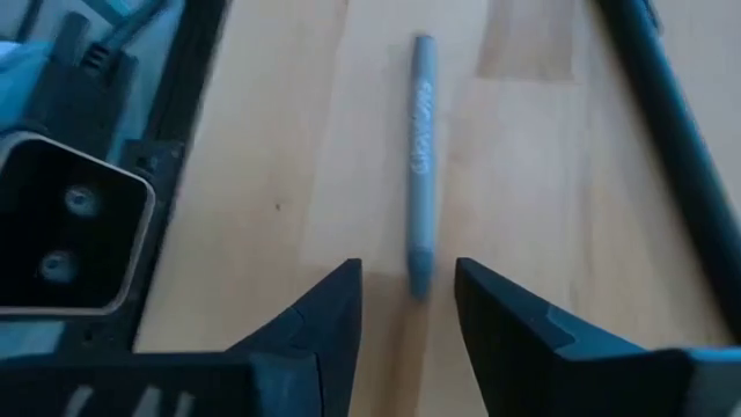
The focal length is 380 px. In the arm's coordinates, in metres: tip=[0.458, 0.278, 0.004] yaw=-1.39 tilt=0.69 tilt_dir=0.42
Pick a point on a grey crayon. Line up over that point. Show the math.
Grey crayon: pixel (422, 162)
Going straight down, the gripper lands at: (413, 273)
Gap right in the picture ≈ 0.004 m
Gap up in the picture ≈ 0.033 m
Picture right, in the arm's axes = (cos(yaw), sin(yaw)) = (cos(-1.39), sin(-1.39)) = (0.180, -0.984)
Picture up, in the arm's axes = (-sin(yaw), cos(yaw)) = (0.984, 0.180)
Move = gap right × picture right + gap up × picture up = 0.004 × (0.180, -0.984) + 0.033 × (0.984, 0.180) = (0.033, 0.002) m
Target = tip + move = (0.458, 0.278) + (0.033, 0.002) = (0.491, 0.280) m
Distance to move = √(0.033² + 0.002²) = 0.033 m
Lined up before the move (within 0.02 m)? 0.033 ≥ 0.02, so no
